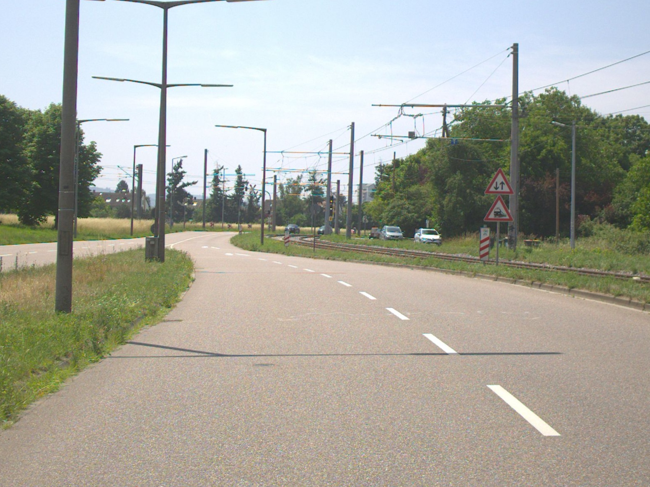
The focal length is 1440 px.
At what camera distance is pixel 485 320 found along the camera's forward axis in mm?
21103

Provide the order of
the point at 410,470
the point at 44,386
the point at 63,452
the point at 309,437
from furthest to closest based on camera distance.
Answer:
1. the point at 44,386
2. the point at 309,437
3. the point at 63,452
4. the point at 410,470

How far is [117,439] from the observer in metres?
9.82

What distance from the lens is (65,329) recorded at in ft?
52.3

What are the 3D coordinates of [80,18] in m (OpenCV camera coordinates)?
(-3.31, -3.03, 19.37)

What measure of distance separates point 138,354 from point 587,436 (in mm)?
7114

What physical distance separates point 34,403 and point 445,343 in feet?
22.7

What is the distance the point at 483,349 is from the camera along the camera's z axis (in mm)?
16435

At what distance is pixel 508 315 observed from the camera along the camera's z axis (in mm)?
22188

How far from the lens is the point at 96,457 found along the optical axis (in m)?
9.02

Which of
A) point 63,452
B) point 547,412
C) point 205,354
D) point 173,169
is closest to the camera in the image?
point 63,452

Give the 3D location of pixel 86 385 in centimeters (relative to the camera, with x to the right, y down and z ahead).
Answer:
(-214, 127, 1290)

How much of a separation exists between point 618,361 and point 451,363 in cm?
180

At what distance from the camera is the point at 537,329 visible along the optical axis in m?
19.2

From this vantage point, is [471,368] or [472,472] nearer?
[472,472]

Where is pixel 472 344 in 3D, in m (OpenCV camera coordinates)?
(1.75, 1.19, 17.12)

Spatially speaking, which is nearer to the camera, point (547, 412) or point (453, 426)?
point (453, 426)

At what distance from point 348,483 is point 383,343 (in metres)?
9.10

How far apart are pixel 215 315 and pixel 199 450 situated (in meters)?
13.4

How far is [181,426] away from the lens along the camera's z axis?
10340 mm

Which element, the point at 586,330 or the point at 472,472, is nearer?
the point at 472,472

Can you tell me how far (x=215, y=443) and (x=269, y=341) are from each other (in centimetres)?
821

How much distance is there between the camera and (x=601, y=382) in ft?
43.4
